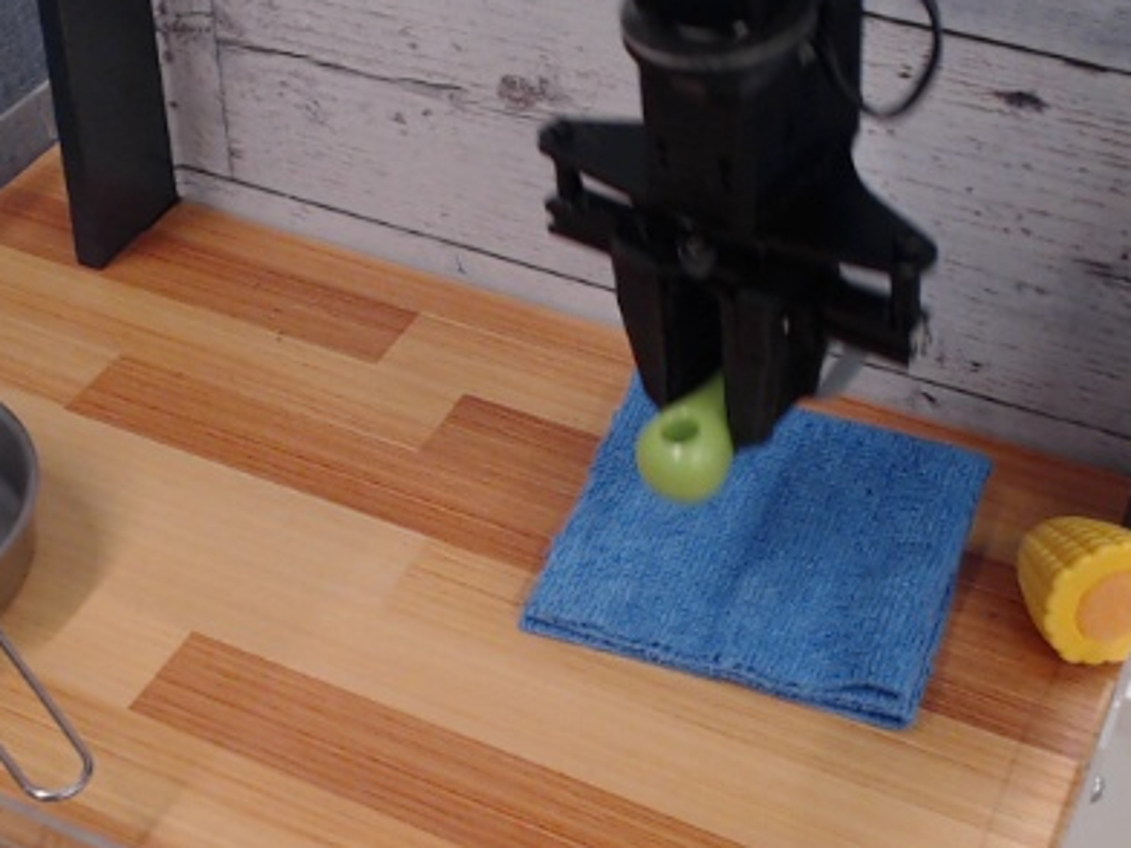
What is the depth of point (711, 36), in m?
0.357
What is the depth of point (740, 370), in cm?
41.4
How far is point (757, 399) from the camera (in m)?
0.418
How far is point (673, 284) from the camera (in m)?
0.421
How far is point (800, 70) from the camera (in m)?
0.374
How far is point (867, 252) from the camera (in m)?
0.376
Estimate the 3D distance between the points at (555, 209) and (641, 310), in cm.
3.5
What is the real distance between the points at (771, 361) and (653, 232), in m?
0.042
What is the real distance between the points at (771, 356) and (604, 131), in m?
0.069
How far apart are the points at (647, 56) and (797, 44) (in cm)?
3.0
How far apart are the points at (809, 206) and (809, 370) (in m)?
0.055
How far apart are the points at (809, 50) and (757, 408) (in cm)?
8.5
